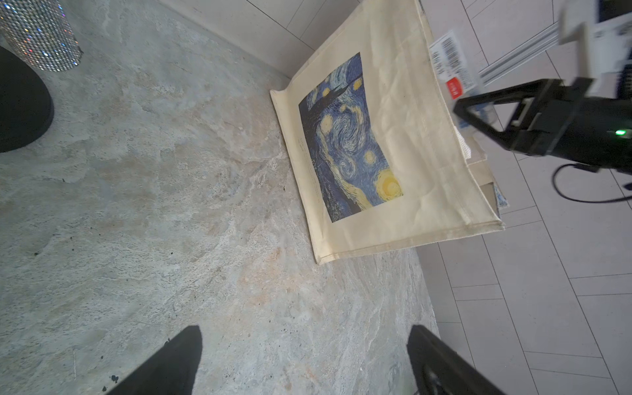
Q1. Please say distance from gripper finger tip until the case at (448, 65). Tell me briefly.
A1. 0.37 meters, roughly.

